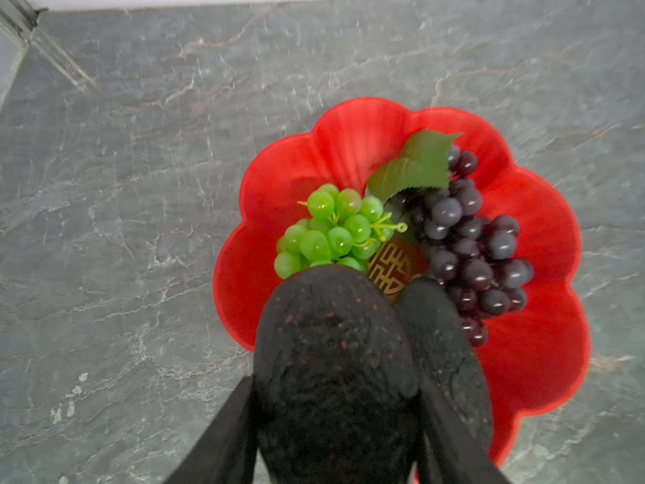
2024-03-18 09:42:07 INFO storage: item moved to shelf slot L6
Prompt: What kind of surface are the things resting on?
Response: A grey marble-look surface

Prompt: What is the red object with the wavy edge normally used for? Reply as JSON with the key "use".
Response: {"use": "holding or serving fruit and snacks"}

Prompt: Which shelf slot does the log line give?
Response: L6

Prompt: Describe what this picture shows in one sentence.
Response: A dark, bumpy avocado-like object is held by a gripper above a red, petal-edged bowl holding green and dark grapes, a leaf and another dark avocado-like object.

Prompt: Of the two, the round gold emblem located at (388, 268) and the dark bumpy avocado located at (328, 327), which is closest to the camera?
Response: the dark bumpy avocado

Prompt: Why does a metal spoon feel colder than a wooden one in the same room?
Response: Metal conducts heat away from your hand faster than wood does.

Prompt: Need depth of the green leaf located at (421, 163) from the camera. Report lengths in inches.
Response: 7.5 inches

